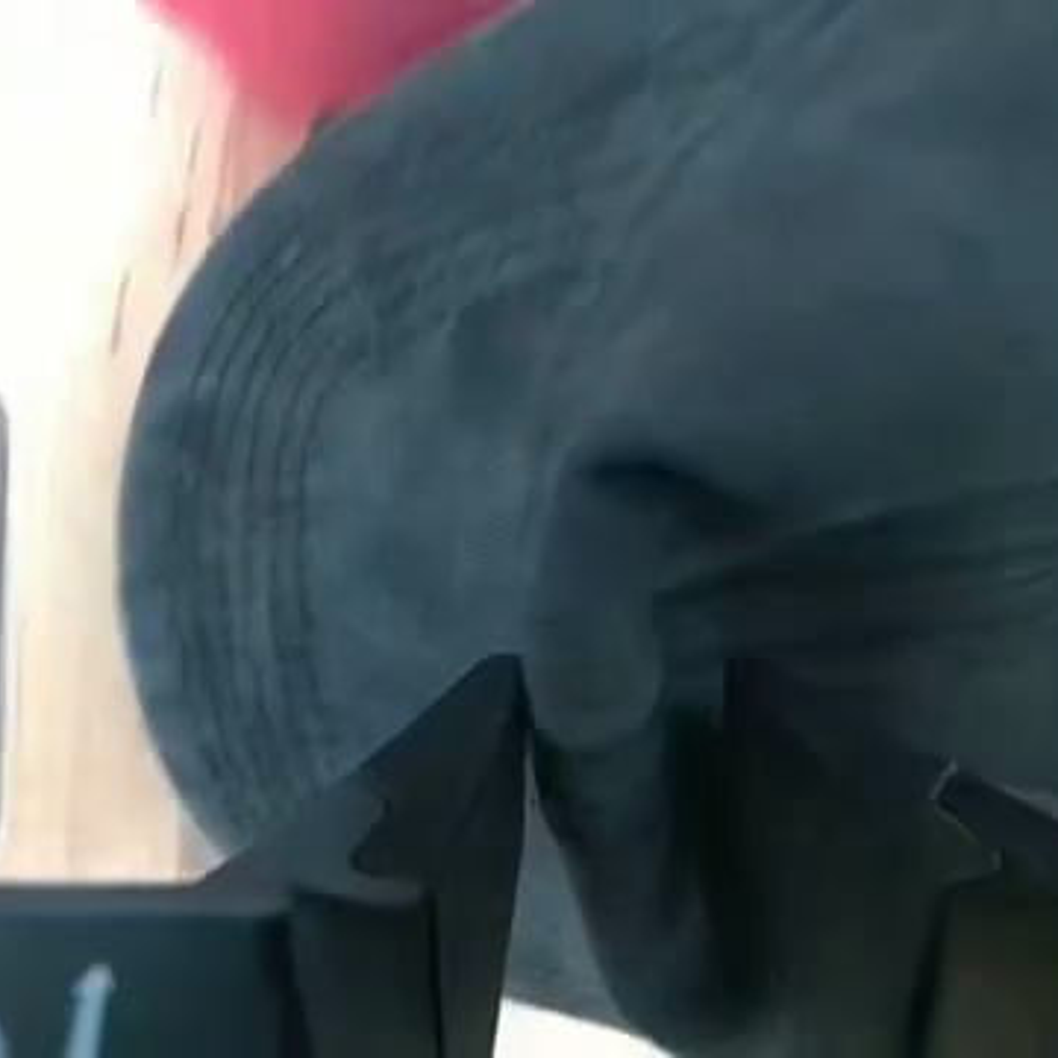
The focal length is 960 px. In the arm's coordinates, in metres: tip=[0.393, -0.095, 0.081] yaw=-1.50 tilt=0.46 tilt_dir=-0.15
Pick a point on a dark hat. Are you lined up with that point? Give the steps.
Dark hat: pixel (733, 339)
Where the gripper would land: (630, 702)
Gap right in the picture ≈ 0.011 m
Gap up in the picture ≈ 0.041 m
Picture right, in the arm's axes = (cos(yaw), sin(yaw)) = (cos(-1.50), sin(-1.50)) = (0.071, -0.997)
Picture up, in the arm's axes = (-sin(yaw), cos(yaw)) = (0.997, 0.071)
Move = gap right × picture right + gap up × picture up = 0.011 × (0.071, -0.997) + 0.041 × (0.997, 0.071) = (0.042, -0.008) m
New position = tip + move = (0.393, -0.095) + (0.042, -0.008) = (0.435, -0.103) m
Distance to move = √(0.042² + (-0.008)²) = 0.043 m
Lined up (within 0.02 m)? 0.043 ≥ 0.02, so no
